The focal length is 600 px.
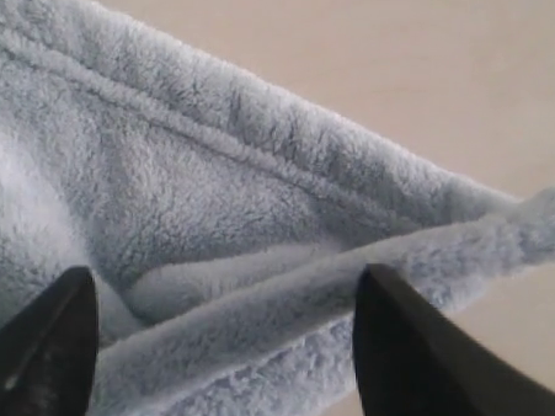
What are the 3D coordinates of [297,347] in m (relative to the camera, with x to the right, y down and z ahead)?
(0.004, 0.032, 0.146)

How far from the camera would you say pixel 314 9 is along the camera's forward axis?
0.535 feet

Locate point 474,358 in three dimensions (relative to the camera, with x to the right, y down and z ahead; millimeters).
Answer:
(27, 20, 89)

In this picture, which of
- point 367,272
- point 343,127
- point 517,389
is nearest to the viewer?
point 517,389

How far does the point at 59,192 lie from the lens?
151mm

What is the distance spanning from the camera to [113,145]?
151 mm

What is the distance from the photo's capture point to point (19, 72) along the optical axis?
0.482ft

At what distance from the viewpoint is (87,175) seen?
15.2 centimetres

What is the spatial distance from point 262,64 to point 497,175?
72mm

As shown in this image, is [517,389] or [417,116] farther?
[417,116]

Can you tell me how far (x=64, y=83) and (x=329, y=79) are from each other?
7.0 centimetres

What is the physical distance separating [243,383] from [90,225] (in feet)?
0.176

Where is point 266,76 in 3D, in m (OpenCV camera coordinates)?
(-0.003, -0.036, 0.163)

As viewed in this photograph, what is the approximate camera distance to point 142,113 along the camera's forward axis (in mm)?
150

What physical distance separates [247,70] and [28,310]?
0.081 metres

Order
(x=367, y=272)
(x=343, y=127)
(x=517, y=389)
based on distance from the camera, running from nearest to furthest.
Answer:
(x=517, y=389) → (x=367, y=272) → (x=343, y=127)

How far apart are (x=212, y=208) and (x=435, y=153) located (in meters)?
0.064

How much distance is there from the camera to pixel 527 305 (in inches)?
7.03

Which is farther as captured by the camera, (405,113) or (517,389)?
(405,113)

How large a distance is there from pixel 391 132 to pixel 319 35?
0.033 meters

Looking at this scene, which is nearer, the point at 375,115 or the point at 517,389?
the point at 517,389

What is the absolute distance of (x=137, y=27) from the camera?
148 mm

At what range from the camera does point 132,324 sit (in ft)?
0.492
